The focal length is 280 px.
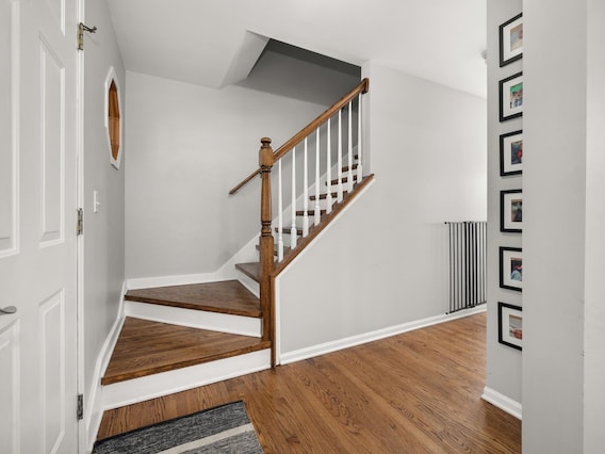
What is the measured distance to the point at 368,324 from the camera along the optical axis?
251cm

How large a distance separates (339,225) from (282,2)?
1610 mm

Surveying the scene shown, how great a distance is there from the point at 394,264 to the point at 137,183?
263cm

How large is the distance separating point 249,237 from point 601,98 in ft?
9.78

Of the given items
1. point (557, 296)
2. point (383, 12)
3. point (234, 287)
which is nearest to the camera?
point (557, 296)

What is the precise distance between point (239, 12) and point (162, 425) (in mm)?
2570

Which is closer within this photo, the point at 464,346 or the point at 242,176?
the point at 464,346

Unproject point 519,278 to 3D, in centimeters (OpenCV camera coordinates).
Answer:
(119, 28, 154)

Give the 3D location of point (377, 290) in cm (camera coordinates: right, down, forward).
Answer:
(69, 58, 256)

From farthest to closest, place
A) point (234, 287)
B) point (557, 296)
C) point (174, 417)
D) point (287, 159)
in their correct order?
point (287, 159), point (234, 287), point (174, 417), point (557, 296)

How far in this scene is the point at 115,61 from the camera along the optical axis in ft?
7.17

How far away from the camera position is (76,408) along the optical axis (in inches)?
47.3

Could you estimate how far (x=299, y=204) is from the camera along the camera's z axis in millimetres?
3618

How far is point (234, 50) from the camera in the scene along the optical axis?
93.6 inches

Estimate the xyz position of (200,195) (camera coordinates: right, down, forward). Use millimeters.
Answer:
(-1109, -343, 3085)

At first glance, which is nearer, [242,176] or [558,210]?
[558,210]

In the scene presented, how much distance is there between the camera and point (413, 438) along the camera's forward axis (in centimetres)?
138

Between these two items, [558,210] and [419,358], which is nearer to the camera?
[558,210]

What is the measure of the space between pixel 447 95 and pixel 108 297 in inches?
140

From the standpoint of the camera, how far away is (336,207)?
2.41 metres

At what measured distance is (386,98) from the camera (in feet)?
8.54

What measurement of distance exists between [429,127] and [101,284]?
305 centimetres

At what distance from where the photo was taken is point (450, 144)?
297 cm
